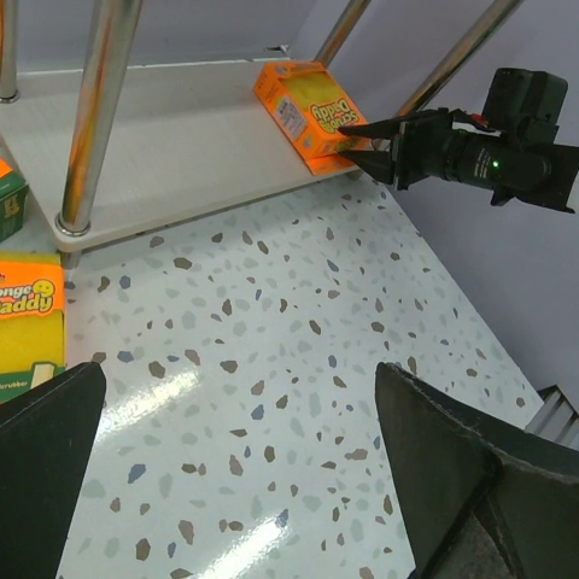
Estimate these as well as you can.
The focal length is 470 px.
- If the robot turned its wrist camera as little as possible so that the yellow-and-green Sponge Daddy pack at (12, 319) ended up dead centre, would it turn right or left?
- left
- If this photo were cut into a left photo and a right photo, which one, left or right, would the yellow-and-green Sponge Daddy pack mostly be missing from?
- right
